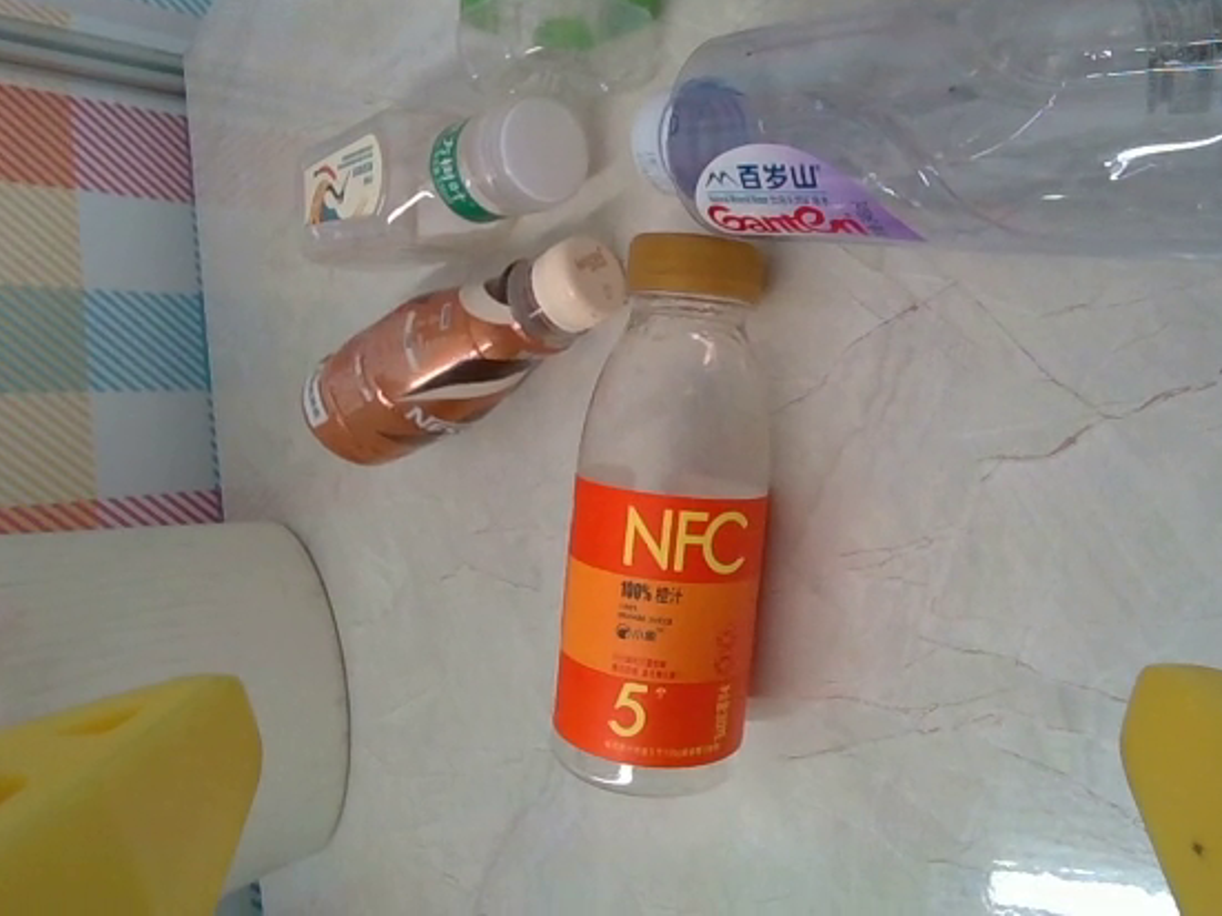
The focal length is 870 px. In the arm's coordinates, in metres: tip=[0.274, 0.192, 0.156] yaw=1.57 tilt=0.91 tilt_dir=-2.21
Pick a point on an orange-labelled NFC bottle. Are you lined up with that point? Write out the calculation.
Orange-labelled NFC bottle: at (657, 604)
Going straight down, the gripper lands at: (1157, 554)
Error right in the image ≈ -0.110 m
Error up in the image ≈ -0.020 m
Image right, in the arm's axes = (cos(yaw), sin(yaw)) = (cos(1.57), sin(1.57)) = (0.001, 1.000)
Image up, in the arm's axes = (-sin(yaw), cos(yaw)) = (-1.000, 0.001)
Move = error right × image right + error up × image up = -0.110 × (0.001, 1.000) + (-0.020) × (-1.000, 0.001) = (0.020, -0.110) m
Target = tip + move = (0.274, 0.192) + (0.020, -0.110) = (0.294, 0.082) m
Distance to move = √(0.020² + (-0.110)²) = 0.112 m
Lined up (within 0.02 m)? 0.112 ≥ 0.02, so no
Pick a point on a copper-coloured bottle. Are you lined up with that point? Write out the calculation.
Copper-coloured bottle: at (418, 384)
Going straight down, the gripper lands at: (1157, 554)
Error right in the image ≈ -0.244 m
Error up in the image ≈ 0.045 m
Image right, in the arm's axes = (cos(yaw), sin(yaw)) = (cos(1.57), sin(1.57)) = (0.001, 1.000)
Image up, in the arm's axes = (-sin(yaw), cos(yaw)) = (-1.000, 0.001)
Move = error right × image right + error up × image up = -0.244 × (0.001, 1.000) + 0.045 × (-1.000, 0.001) = (-0.045, -0.244) m
Target = tip + move = (0.274, 0.192) + (-0.045, -0.244) = (0.229, -0.052) m
Distance to move = √((-0.045)² + (-0.244)²) = 0.248 m
Lined up (within 0.02 m)? 0.248 ≥ 0.02, so no
